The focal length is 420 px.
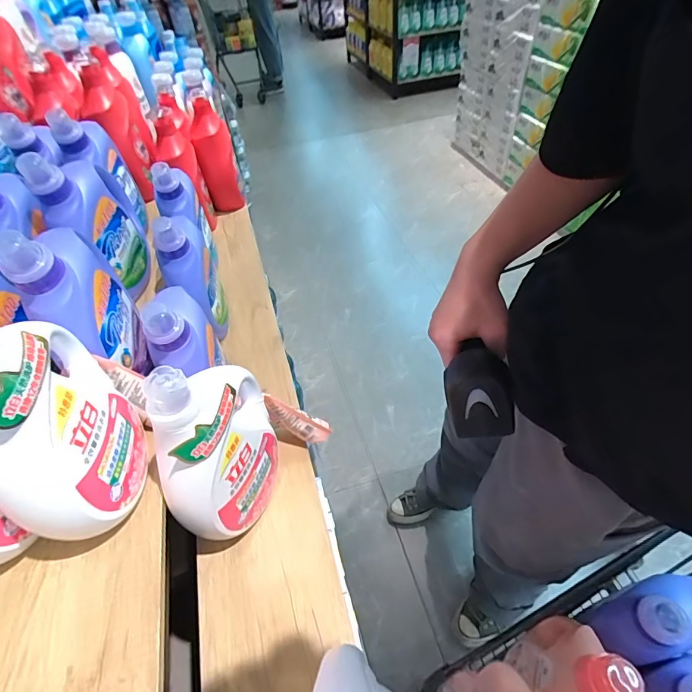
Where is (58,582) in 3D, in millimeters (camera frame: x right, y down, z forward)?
(-353, 290, 515)

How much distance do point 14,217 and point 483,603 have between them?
4.648ft

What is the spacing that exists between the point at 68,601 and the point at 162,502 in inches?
5.57

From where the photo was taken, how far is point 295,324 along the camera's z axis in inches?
86.19

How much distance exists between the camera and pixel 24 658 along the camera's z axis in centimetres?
46.6

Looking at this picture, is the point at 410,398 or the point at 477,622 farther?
the point at 410,398

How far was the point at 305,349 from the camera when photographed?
205.1cm

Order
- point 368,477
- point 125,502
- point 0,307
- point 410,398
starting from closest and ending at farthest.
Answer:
point 125,502 < point 0,307 < point 368,477 < point 410,398

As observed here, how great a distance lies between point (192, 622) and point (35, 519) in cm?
107.5

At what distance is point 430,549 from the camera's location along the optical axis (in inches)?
53.49

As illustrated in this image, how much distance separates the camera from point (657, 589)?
64.0 cm

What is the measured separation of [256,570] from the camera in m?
0.634

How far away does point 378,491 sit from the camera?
1513 millimetres

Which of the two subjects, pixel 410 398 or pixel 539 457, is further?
pixel 410 398

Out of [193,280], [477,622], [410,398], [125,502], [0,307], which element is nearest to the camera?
[125,502]

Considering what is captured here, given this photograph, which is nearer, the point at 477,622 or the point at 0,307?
the point at 0,307

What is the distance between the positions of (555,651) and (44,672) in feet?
2.156

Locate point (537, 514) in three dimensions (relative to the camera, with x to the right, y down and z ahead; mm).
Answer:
(286, 252, 626)

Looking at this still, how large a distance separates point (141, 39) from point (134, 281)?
1470mm

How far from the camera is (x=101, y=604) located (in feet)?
1.615

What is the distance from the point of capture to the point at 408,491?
144.9 cm

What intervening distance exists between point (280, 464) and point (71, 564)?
325mm

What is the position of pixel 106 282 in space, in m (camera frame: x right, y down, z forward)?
(-0.356, -0.094, 0.624)
